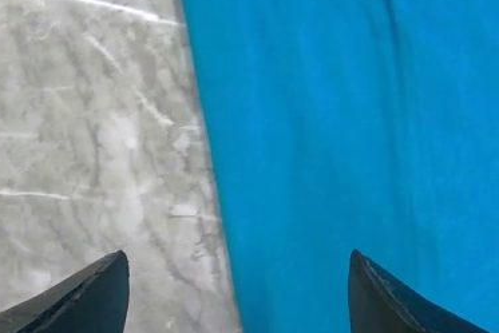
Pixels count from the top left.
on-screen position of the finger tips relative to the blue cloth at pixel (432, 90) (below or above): Below.
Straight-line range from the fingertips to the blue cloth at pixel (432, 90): 13.7 centimeters.
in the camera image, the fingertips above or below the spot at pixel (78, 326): Above.
